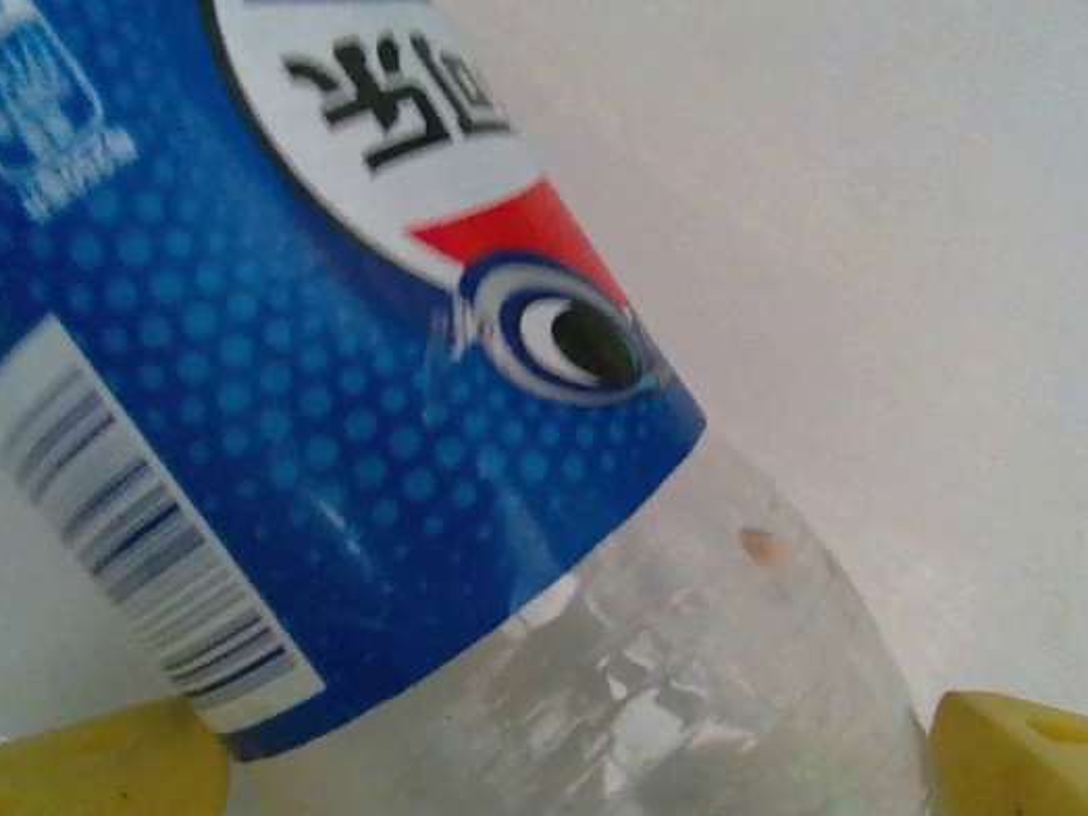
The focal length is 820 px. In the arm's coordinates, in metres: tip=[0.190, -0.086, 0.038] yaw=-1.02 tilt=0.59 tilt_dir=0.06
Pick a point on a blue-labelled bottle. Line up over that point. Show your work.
Blue-labelled bottle: at (248, 277)
Where the gripper would land: (523, 688)
Offset right in the picture ≈ -0.033 m
Offset up in the picture ≈ 0.045 m
Picture right, in the arm's axes = (cos(yaw), sin(yaw)) = (cos(-1.02), sin(-1.02)) = (0.523, -0.852)
Picture up, in the arm's axes = (-sin(yaw), cos(yaw)) = (0.852, 0.523)
Move = offset right · picture right + offset up · picture up = -0.033 · (0.523, -0.852) + 0.045 · (0.852, 0.523) = (0.021, 0.052) m
New position = tip + move = (0.190, -0.086) + (0.021, 0.052) = (0.211, -0.034) m
Distance to move = √(0.021² + 0.052²) = 0.056 m
Lined up before moving (within 0.02 m)? 0.056 ≥ 0.02, so no
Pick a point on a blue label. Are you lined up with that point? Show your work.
Blue label: at (363, 396)
Where the gripper would land: (523, 688)
Offset right in the picture ≈ -0.025 m
Offset up in the picture ≈ 0.036 m
Picture right, in the arm's axes = (cos(yaw), sin(yaw)) = (cos(-1.02), sin(-1.02)) = (0.523, -0.852)
Picture up, in the arm's axes = (-sin(yaw), cos(yaw)) = (0.852, 0.523)
Move = offset right · picture right + offset up · picture up = -0.025 · (0.523, -0.852) + 0.036 · (0.852, 0.523) = (0.018, 0.040) m
New position = tip + move = (0.190, -0.086) + (0.018, 0.040) = (0.208, -0.046) m
Distance to move = √(0.018² + 0.040²) = 0.044 m
Lined up (within 0.02 m)? 0.044 ≥ 0.02, so no
